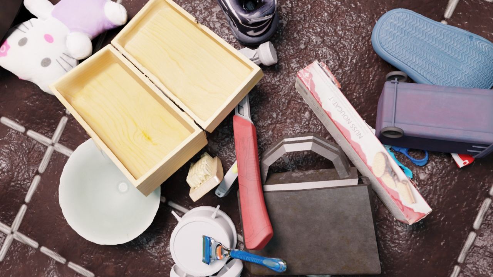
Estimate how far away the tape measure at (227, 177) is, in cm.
57.2
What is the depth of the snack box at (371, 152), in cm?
54.3
